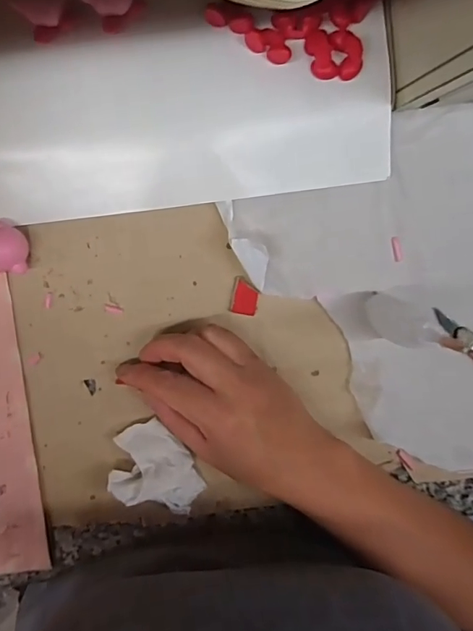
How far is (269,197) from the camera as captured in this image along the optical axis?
1.077 feet

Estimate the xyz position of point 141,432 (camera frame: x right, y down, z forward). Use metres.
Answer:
(-0.069, 0.080, 0.339)

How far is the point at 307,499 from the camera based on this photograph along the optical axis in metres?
0.329

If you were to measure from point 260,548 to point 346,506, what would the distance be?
6.5 cm

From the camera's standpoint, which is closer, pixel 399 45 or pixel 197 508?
pixel 399 45

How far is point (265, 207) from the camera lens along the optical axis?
330mm

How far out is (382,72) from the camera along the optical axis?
307 millimetres

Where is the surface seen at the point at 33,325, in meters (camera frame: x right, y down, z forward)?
(-0.145, 0.005, 0.321)

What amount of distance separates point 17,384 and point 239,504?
185mm

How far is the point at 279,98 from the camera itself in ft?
1.004

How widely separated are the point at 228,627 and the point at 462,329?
0.809ft

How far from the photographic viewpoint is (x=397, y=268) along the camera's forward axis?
0.354 meters

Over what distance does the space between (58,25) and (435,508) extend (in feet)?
1.353

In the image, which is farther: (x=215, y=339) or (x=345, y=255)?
(x=345, y=255)

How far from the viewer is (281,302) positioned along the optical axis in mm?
345

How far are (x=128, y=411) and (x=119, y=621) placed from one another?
0.125m

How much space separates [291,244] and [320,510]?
6.94 inches

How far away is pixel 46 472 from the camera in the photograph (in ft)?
1.131

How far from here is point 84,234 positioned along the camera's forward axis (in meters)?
0.314

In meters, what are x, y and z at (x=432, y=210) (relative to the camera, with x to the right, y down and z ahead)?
(0.138, -0.078, 0.349)

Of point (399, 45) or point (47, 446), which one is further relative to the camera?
point (47, 446)
